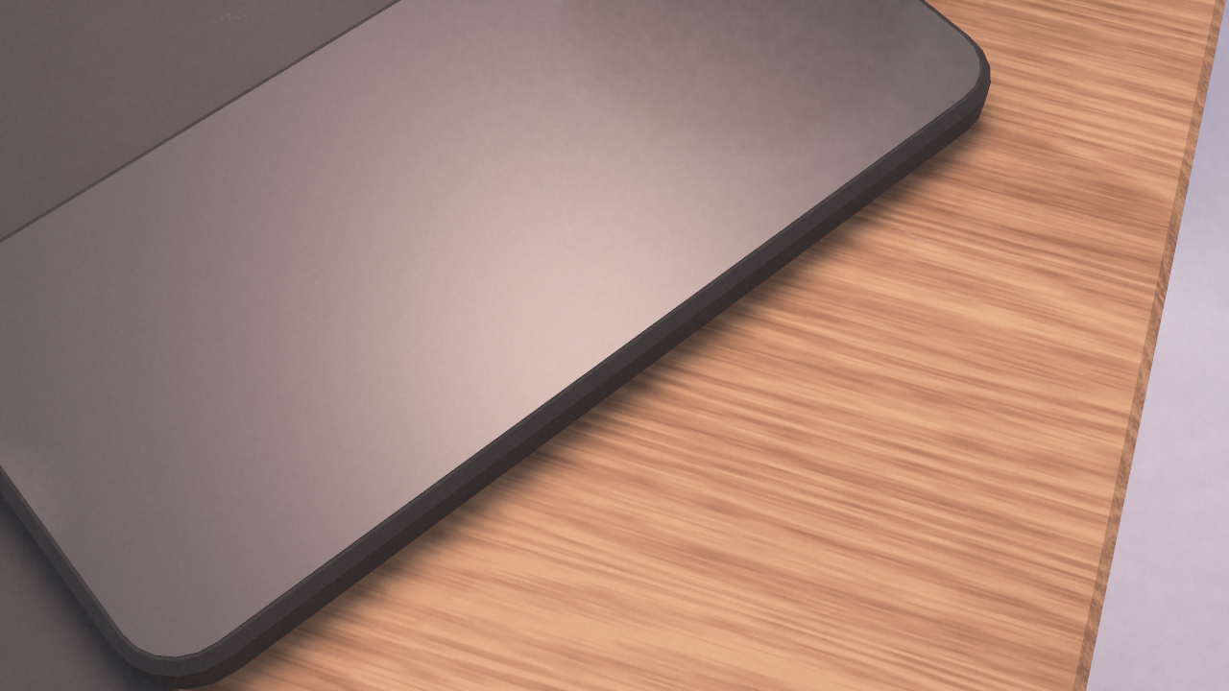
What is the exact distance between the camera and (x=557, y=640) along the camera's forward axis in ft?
0.712

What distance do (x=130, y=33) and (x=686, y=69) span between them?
9.3 cm

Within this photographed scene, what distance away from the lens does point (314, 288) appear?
0.771 ft

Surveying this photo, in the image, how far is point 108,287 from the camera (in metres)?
0.235

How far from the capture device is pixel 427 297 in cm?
23.4

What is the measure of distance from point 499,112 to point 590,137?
1.5 cm

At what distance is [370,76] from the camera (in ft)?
0.836

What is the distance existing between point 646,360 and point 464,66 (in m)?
0.058

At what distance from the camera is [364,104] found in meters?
0.252

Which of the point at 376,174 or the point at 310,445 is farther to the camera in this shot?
the point at 376,174

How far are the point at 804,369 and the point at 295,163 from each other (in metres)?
0.082

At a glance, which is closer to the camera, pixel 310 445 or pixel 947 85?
pixel 310 445

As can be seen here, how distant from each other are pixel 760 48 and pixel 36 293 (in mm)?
115

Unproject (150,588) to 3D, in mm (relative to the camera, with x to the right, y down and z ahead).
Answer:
(-60, 31, 212)

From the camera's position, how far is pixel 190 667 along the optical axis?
0.681 ft

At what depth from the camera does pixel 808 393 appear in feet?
0.773

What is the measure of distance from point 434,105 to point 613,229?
0.036 m

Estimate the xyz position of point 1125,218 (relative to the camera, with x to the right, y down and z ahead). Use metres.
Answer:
(0.078, -0.019, 0.251)

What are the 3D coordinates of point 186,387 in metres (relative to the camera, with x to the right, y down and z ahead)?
(-0.059, 0.006, 0.227)

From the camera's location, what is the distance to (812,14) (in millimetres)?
261
